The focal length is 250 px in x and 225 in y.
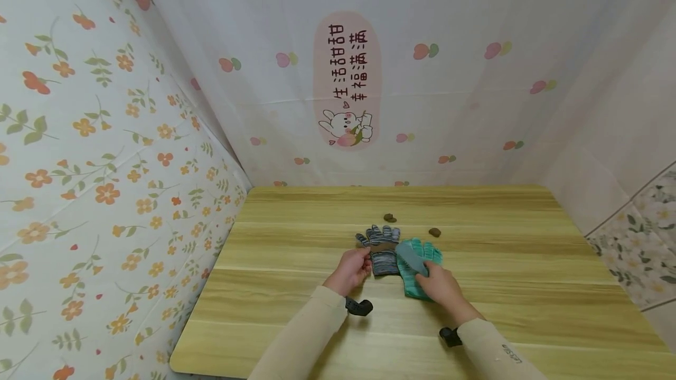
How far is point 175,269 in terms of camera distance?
57.7 cm

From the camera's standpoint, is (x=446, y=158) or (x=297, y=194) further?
(x=297, y=194)

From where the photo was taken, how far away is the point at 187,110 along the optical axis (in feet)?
2.005

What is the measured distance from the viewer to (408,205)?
2.615ft

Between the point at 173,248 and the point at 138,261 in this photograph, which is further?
the point at 173,248

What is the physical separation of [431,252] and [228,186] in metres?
0.626

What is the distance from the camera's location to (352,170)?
0.812m

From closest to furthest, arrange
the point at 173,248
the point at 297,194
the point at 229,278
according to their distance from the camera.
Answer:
the point at 173,248, the point at 229,278, the point at 297,194

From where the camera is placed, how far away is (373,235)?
2.310 feet

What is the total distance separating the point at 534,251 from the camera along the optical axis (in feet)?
2.129

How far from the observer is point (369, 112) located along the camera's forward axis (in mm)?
648

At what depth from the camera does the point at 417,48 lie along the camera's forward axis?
1.702 ft

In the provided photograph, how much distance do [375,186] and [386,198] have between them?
0.068 m

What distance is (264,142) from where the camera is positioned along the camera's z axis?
2.448ft

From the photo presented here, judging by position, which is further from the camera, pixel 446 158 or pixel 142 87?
pixel 446 158

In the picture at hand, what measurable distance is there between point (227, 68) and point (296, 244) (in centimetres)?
52.7

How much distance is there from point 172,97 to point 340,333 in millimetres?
696

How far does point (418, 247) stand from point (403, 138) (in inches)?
13.37

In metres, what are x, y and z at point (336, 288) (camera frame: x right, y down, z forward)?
(0.004, 0.218, 0.498)

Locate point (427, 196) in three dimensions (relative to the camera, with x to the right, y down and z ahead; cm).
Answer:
(30.3, 2.2, 81.0)

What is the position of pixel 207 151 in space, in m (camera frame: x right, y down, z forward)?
(-0.343, -0.119, 0.670)

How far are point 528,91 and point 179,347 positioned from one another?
1024mm

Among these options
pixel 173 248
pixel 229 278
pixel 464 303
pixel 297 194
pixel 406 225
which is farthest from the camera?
pixel 297 194
